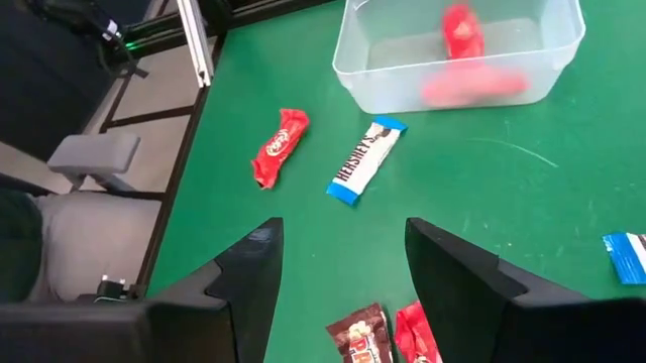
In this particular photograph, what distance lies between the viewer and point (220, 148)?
39.0 cm

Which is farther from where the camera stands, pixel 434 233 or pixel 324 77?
pixel 324 77

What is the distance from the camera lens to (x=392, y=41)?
1.211 ft

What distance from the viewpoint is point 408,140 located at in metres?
0.305

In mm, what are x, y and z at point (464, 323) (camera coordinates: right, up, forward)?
(32, -32, 74)

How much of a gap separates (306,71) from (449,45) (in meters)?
0.167

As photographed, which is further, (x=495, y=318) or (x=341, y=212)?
(x=341, y=212)

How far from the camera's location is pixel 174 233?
354 millimetres

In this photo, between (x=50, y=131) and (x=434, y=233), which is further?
(x=50, y=131)

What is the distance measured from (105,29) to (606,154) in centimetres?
68.8

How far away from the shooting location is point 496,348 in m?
0.063

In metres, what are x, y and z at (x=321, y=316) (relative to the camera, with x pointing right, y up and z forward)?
(0.000, -0.107, 0.259)

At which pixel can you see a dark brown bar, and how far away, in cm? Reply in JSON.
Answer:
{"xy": [360, 339], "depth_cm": 22.6}

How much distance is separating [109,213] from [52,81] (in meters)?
1.912

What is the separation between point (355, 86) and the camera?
0.291m

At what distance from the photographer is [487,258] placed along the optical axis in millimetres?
76

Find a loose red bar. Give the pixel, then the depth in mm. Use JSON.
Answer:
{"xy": [280, 148], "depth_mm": 333}

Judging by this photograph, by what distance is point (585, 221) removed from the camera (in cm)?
22.6

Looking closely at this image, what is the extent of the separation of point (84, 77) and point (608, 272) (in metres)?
2.672
